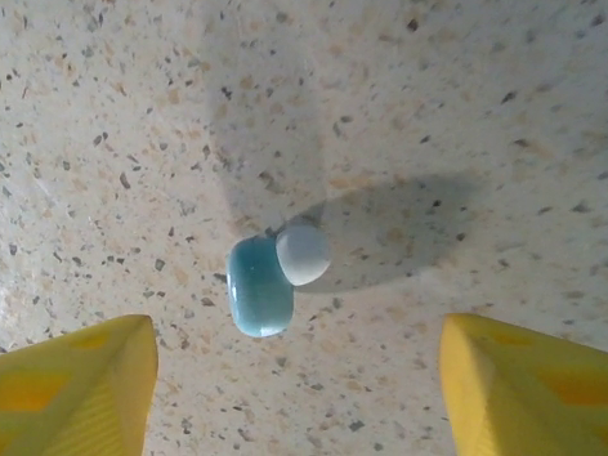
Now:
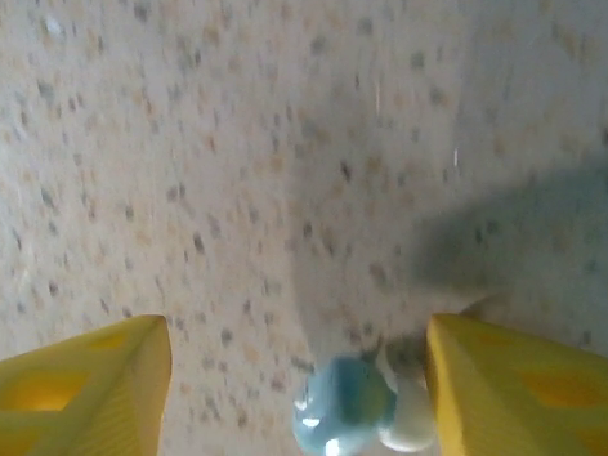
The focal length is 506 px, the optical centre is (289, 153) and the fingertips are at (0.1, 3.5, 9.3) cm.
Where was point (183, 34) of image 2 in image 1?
[87, 1]
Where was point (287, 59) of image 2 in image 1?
[168, 8]
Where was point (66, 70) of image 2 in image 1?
[1, 48]
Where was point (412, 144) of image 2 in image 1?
[271, 60]
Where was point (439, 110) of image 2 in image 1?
[286, 28]
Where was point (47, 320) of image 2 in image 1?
[11, 281]
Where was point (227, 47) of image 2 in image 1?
[121, 6]
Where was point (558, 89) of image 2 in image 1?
out of view
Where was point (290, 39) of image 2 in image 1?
out of view
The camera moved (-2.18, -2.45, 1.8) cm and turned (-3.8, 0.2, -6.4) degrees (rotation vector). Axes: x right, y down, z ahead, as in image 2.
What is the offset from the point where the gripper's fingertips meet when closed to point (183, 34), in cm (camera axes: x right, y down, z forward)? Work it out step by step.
Same point in image 1: (87, 1)
Lens distortion: small
Corrected for the turn = (87, 1) rotated by (3.8, -0.2, 6.4) degrees = (101, -59)
Shift in y = -59 - 34 = -93 px
Pixels from centre = -59 - 153 = -212 px
Depth = (focal length * move down - pixels from centre * move ahead) / shift = (506 * (-2.45) - (-212) * 1.8) / (-93) = (-1239.7 - (-381.6)) / (-93) = -858.1 / (-93) = 9.2 cm
Right of the camera = (x - centre x) * depth / focal length = (183 - 289) * 9.2 / 506 = -1.9 cm
Down from the camera = (y - centre y) * depth / focal length = (34 - 153) * 9.2 / 506 = -2.2 cm
From the fingertips = (right, down, depth) - fingertips = (-1.9, -2.2, 9.2) - (0.1, 3.5, 9.3) = (-2.0, -5.7, -0.1) cm
Would closing now pinch that exact spot? no
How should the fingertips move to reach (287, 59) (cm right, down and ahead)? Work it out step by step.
Same point in image 1: (168, 8)
Lens distortion: small
Corrected for the turn = (168, 8) rotated by (3.8, -0.2, 6.4) degrees = (183, -42)
Shift in x = 183 - 287 = -104 px
Pixels from centre = 183 - 289 = -106 px
Depth = (focal length * move right - pixels from centre * move ahead) / shift = (506 * (-2.18) - (-106) * 1.8) / (-104) = (-1103.08 - (-190.8)) / (-104) = -912.28 / (-104) = 8.8 cm
Right of the camera = (x - centre x) * depth / focal length = (287 - 289) * 8.8 / 506 = 0.0 cm
Down from the camera = (y - centre y) * depth / focal length = (59 - 153) * 8.8 / 506 = -1.6 cm
From the fingertips = (right, down, depth) - fingertips = (0.0, -1.6, 8.8) - (0.1, 3.5, 9.3) = (-0.1, -5.1, -0.5) cm
Would closing now pinch that exact spot? no
